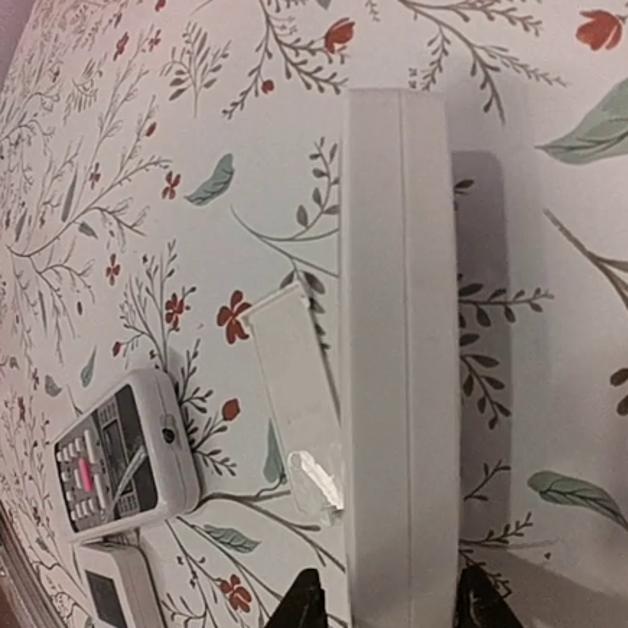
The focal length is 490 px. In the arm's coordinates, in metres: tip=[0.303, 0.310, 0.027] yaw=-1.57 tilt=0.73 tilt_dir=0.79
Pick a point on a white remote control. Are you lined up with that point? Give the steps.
White remote control: at (126, 467)
Where the gripper would land if lowered straight down: (389, 587)
Gap right in the image ≈ -0.115 m
Gap up in the image ≈ 0.010 m
Image right, in the arm's axes = (cos(yaw), sin(yaw)) = (cos(-1.57), sin(-1.57)) = (0.001, -1.000)
Image up, in the arm's axes = (-sin(yaw), cos(yaw)) = (1.000, 0.001)
Move = gap right · image right + gap up · image up = -0.115 · (0.001, -1.000) + 0.010 · (1.000, 0.001) = (0.010, 0.115) m
Goal = tip + move = (0.303, 0.310) + (0.010, 0.115) = (0.313, 0.425) m
Distance to move = √(0.010² + 0.115²) = 0.115 m
Lined up (within 0.02 m)? 0.115 ≥ 0.02, so no
